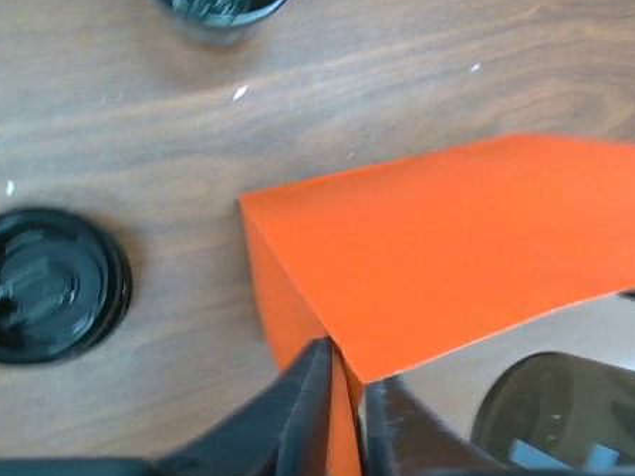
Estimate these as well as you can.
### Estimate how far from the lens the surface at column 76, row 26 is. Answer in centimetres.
Approximately 35.6cm

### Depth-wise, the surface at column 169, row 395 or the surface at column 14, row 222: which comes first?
The surface at column 14, row 222

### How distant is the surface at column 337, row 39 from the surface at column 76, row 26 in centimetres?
Approximately 16.3cm

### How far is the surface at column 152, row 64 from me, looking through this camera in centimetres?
Approximately 36.5cm

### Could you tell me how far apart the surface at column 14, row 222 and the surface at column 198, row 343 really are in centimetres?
Approximately 13.1cm

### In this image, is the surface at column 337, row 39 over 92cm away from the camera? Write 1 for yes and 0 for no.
0

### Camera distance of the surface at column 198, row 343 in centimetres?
Approximately 38.2cm

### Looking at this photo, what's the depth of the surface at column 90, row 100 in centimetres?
Approximately 36.0cm

